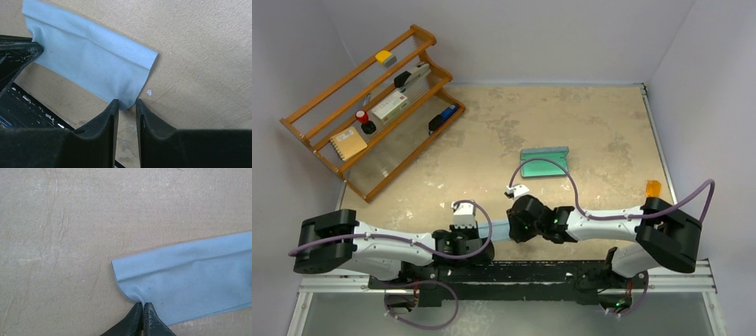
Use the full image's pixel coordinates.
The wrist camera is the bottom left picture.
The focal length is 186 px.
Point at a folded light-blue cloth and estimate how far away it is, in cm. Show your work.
Location: (199, 279)
Opposite edges: (187, 242), (203, 315)
Size in pixels = sqrt((203 - 187)**2 + (315 - 242)**2) = 75 px
Actual size ~ 6.6 cm
Distance = focal length * actual size / size in pixels = 186 * 6.6 / 75 = 16.4 cm
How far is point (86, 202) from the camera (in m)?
0.141
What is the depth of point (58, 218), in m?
0.138
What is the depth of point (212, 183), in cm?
16.1
